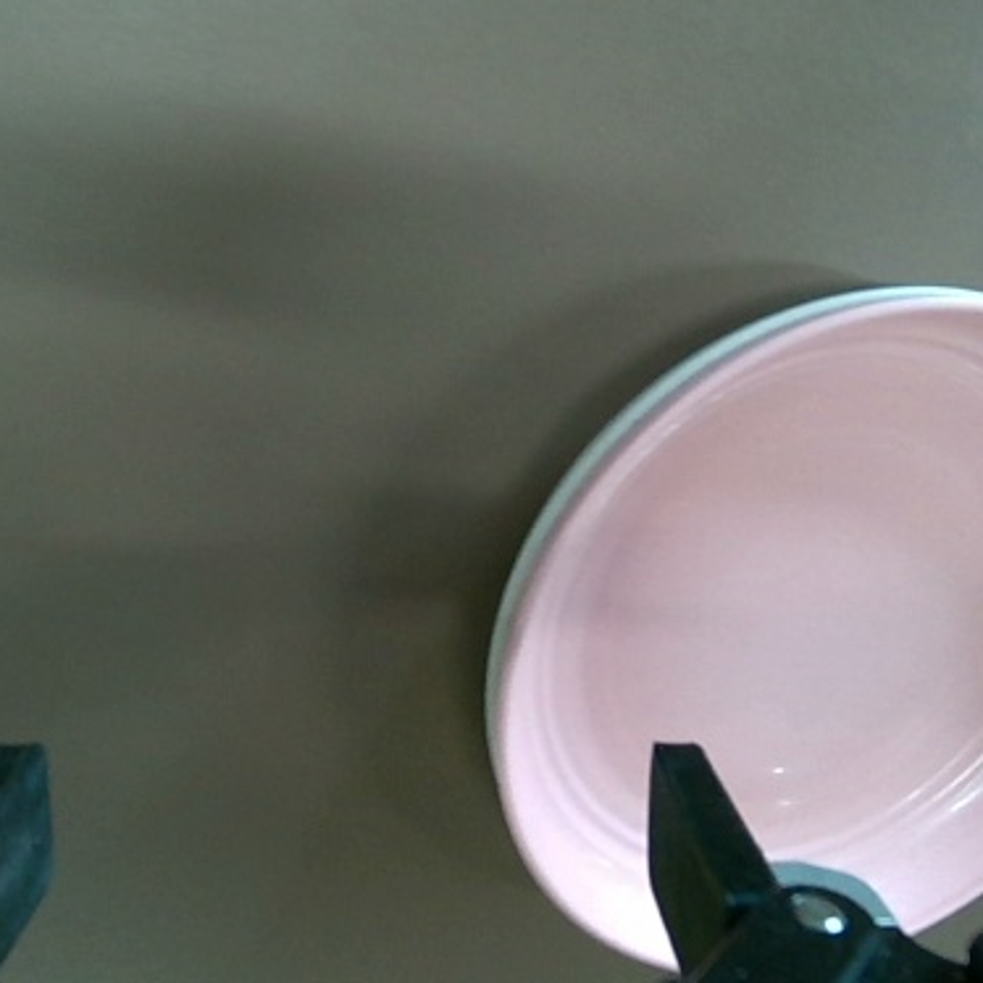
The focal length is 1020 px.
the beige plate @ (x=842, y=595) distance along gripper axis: 12.2 cm
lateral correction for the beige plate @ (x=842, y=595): right
